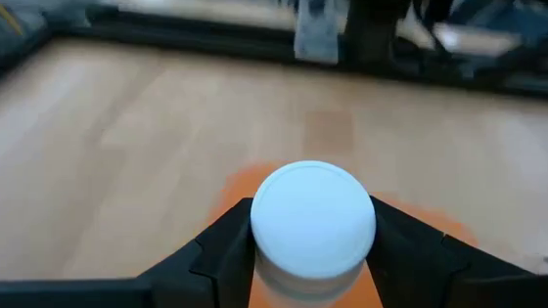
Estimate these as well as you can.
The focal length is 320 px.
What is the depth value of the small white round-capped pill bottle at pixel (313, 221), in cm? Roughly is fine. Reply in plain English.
That's 9 centimeters.

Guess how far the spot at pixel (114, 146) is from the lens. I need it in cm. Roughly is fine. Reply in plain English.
Estimated at 27 centimeters.

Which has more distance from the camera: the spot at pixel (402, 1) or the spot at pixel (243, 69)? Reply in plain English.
I think the spot at pixel (243, 69).

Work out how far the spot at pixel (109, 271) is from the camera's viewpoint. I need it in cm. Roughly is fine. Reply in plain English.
20 centimeters from the camera.

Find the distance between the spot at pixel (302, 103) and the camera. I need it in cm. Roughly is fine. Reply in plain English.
33 centimeters.

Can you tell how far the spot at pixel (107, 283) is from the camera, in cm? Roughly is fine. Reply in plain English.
It's 4 centimeters away.

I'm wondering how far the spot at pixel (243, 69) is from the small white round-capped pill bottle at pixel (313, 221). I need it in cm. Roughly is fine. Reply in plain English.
About 29 centimeters.

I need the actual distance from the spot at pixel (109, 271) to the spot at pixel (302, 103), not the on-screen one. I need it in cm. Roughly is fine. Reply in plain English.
About 22 centimeters.

